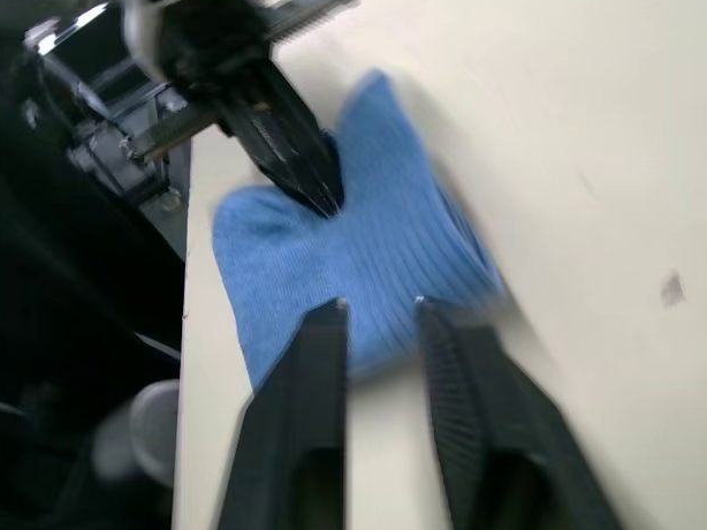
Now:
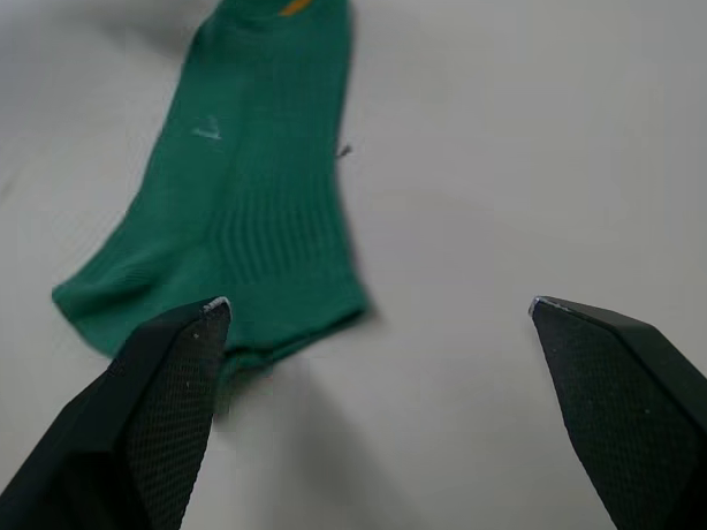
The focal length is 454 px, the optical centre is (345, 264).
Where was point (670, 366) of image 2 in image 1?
on the gripper
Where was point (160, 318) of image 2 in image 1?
on the gripper
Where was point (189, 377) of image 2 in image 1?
on the gripper
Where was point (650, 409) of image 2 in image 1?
on the gripper
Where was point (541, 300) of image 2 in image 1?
on the gripper
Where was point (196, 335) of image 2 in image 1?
on the gripper
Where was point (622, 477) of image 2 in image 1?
on the gripper
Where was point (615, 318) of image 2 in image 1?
on the gripper
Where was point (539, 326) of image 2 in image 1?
on the gripper
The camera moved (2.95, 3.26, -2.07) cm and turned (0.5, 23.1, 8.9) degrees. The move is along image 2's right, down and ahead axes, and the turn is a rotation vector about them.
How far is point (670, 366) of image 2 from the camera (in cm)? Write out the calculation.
Same point in image 1: it moves with the camera, so can't triangulate
Depth ~ 6.6 cm
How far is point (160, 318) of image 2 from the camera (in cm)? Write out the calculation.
Same point in image 1: it moves with the camera, so can't triangulate
Depth ~ 8.0 cm
